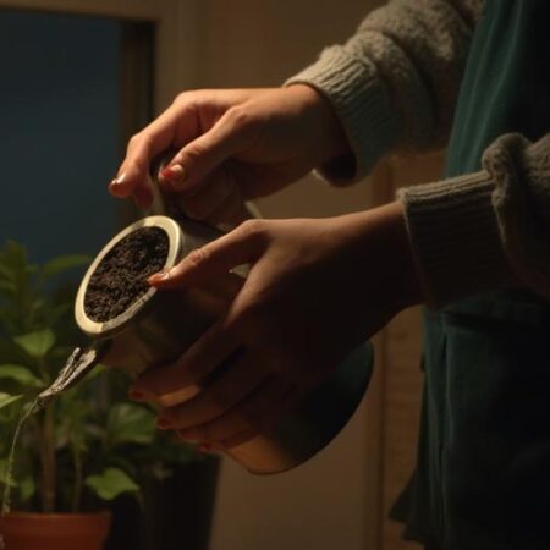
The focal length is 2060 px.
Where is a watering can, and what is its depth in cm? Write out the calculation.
Location: (185, 325)
Endpoints: (87, 271), (339, 430)
Span in pixels = sqrt((339 - 87)^2 + (430 - 271)^2) = 298 px
Actual span ≈ 16.1 cm
Distance from the camera = focal length * actual span / span in pixels = 2060 * 16.1 / 298 = 111.3 cm
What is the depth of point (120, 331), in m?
1.096
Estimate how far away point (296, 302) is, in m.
1.055
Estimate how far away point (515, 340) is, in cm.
113.6
